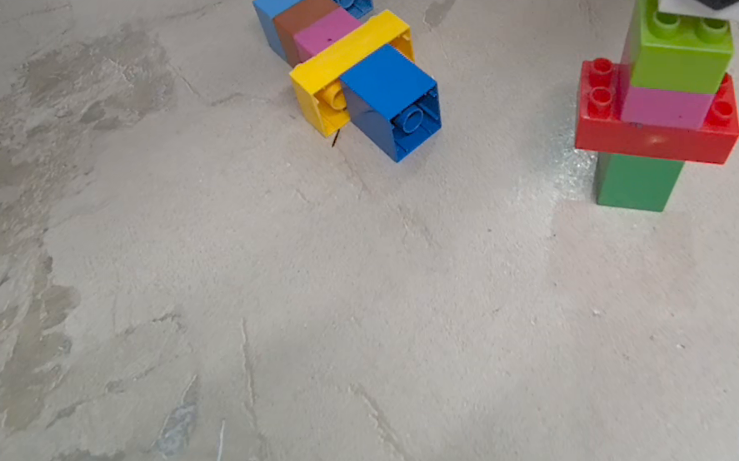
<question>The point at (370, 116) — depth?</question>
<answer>Approx. 0.271 m</answer>
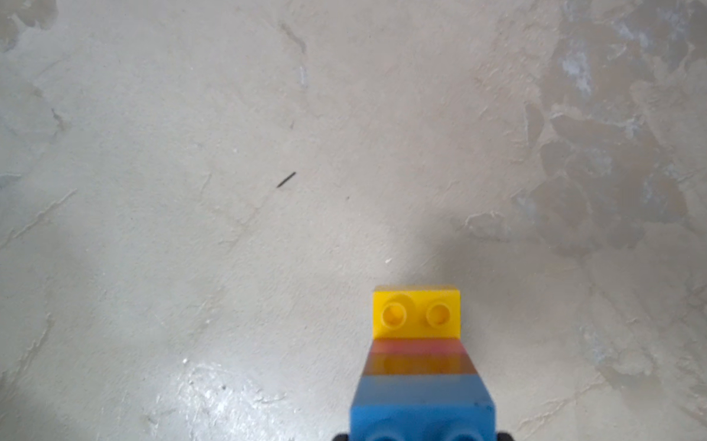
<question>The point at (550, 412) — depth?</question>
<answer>Approx. 0.187 m</answer>
